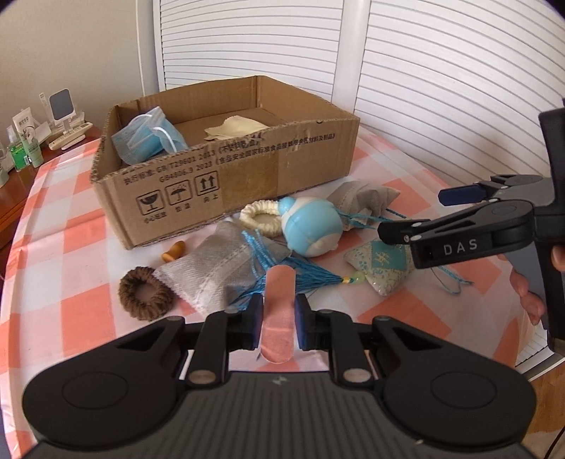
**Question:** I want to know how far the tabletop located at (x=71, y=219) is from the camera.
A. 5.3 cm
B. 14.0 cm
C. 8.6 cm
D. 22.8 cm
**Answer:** D.

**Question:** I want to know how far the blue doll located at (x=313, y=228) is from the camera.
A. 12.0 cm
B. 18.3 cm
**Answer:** B.

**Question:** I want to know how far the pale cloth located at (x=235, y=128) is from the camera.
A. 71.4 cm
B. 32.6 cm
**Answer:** B.

